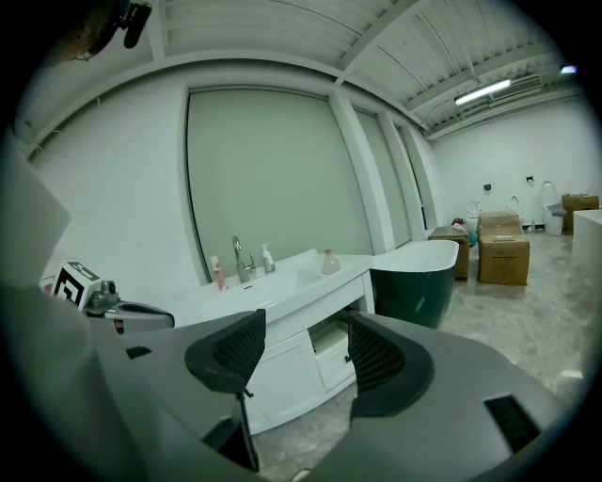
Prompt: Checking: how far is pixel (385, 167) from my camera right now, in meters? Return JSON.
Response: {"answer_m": 1.706}

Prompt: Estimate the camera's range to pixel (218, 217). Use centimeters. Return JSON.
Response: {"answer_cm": 90.1}

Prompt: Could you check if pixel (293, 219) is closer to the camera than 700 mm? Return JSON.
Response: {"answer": false}

